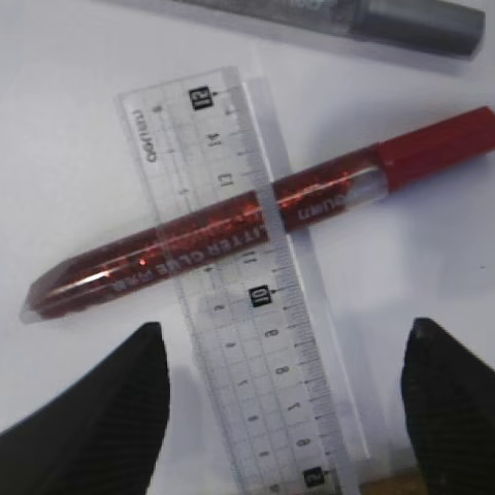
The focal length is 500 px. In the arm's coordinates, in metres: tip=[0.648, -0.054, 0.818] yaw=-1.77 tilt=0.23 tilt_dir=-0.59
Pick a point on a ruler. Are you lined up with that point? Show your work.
Ruler: at (257, 298)
Going straight down, the gripper lands at: (281, 318)
Offset right in the picture ~ -0.006 m
Offset up in the picture ~ 0.005 m
Picture right, in the arm's axes = (cos(yaw), sin(yaw)) = (cos(-1.77), sin(-1.77)) = (-0.198, -0.980)
Picture up, in the arm's axes = (-sin(yaw), cos(yaw)) = (0.980, -0.198)
Move = offset right * picture right + offset up * picture up = -0.006 * (-0.198, -0.980) + 0.005 * (0.980, -0.198) = (0.006, 0.005) m
Target = tip + move = (0.648, -0.054) + (0.006, 0.005) = (0.654, -0.049) m
Length of the move = sqrt(0.006**2 + 0.005**2) = 0.008 m
Lined up (within 0.02 m)? 0.008 < 0.02, so yes
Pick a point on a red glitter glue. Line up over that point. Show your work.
Red glitter glue: at (318, 192)
Going straight down, the gripper lands at: (281, 318)
Offset right in the picture ~ 0.010 m
Offset up in the picture ~ 0.033 m
Picture right, in the arm's axes = (cos(yaw), sin(yaw)) = (cos(-1.77), sin(-1.77)) = (-0.198, -0.980)
Picture up, in the arm's axes = (-sin(yaw), cos(yaw)) = (0.980, -0.198)
Move = offset right * picture right + offset up * picture up = 0.010 * (-0.198, -0.980) + 0.033 * (0.980, -0.198) = (0.030, -0.016) m
Target = tip + move = (0.648, -0.054) + (0.030, -0.016) = (0.678, -0.070) m
Length of the move = sqrt(0.030**2 + (-0.016)**2) = 0.034 m
Lined up before the move (within 0.02 m)? 0.034 >= 0.02, so no
